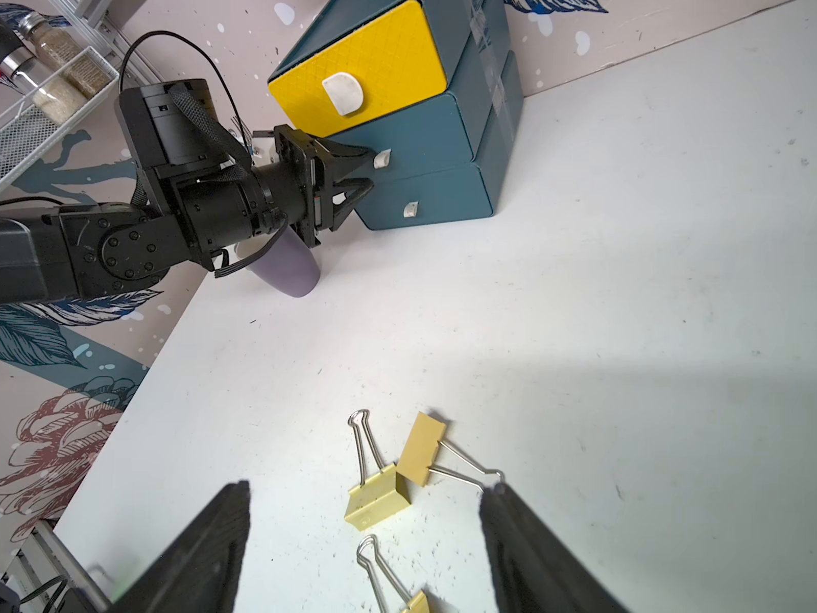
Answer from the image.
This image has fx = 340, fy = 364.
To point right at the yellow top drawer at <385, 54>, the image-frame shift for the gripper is up.
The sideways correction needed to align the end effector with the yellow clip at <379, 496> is 0.5 inches right.
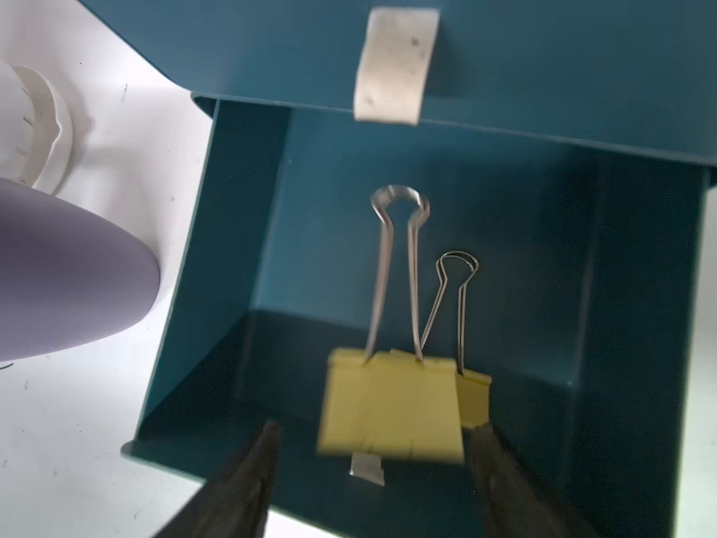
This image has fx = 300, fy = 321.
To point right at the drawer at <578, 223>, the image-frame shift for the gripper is up.
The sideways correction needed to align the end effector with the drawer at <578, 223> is 4.1 inches right.
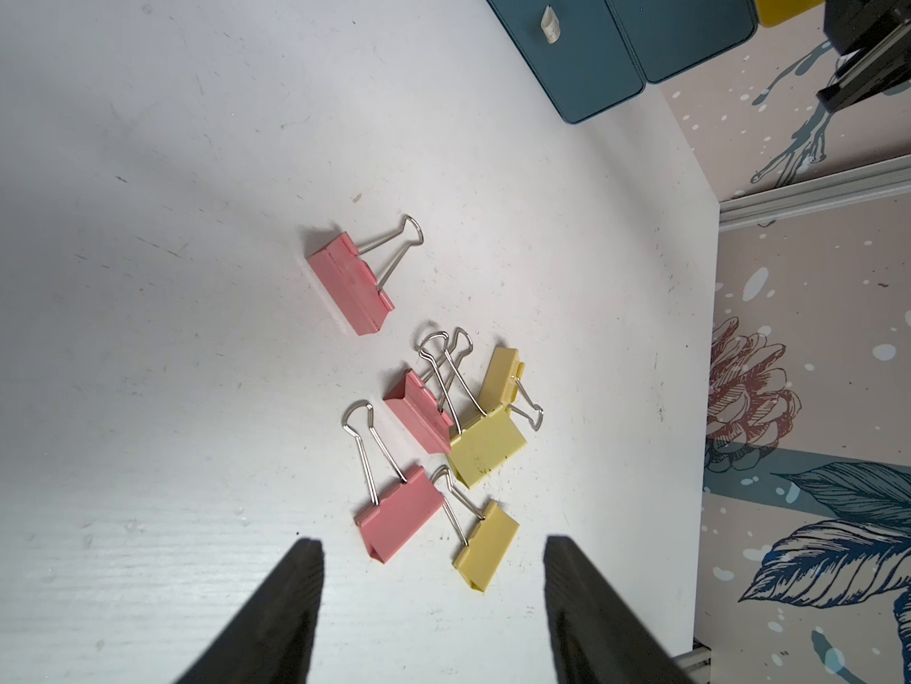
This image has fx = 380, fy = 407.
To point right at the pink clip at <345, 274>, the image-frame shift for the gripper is up.
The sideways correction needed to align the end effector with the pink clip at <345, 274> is 1.9 inches left.
